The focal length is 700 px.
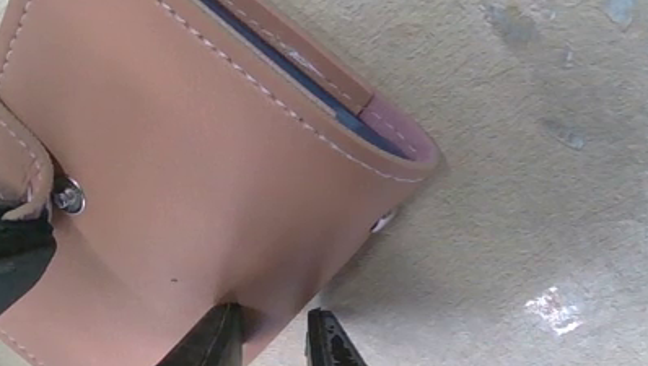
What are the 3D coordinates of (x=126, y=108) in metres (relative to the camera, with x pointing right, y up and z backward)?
(-0.036, 0.013, -0.126)

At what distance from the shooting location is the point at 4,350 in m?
0.198

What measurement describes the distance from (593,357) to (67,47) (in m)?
0.116

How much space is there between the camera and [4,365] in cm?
20.0

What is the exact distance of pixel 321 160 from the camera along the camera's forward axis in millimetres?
119

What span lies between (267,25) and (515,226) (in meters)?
0.059

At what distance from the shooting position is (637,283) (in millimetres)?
128

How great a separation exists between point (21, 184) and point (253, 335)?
0.184 feet

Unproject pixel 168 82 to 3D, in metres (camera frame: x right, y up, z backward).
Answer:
(-0.027, 0.017, -0.121)

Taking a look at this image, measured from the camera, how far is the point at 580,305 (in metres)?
0.134

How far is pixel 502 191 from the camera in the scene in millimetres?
129

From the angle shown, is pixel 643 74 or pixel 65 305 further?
pixel 65 305

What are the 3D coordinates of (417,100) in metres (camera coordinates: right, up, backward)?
(0.017, 0.015, -0.127)

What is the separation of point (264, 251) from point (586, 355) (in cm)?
6.7

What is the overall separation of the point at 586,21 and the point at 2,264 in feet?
0.354

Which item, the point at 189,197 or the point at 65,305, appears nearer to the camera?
the point at 189,197

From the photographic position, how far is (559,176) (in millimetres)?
125

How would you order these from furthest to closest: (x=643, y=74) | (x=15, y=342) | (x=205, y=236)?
(x=15, y=342)
(x=205, y=236)
(x=643, y=74)

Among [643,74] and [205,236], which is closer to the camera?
[643,74]

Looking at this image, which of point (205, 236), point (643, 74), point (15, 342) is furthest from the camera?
point (15, 342)

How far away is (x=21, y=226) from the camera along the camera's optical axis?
0.131m

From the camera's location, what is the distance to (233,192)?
0.418 feet

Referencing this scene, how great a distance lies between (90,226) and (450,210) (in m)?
0.072
